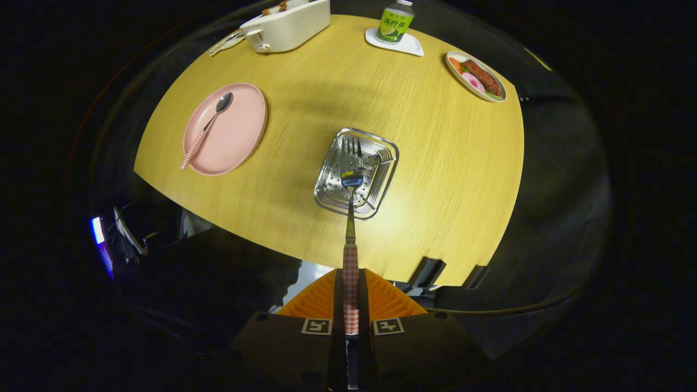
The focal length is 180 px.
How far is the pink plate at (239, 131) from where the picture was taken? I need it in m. approximately 0.255m
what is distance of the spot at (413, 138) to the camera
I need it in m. approximately 0.282m
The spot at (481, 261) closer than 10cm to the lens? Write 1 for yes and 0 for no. 0
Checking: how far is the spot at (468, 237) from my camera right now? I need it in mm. approximately 318mm
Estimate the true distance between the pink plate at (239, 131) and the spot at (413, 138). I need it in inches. approximately 12.5in
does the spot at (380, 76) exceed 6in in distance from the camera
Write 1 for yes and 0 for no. 1
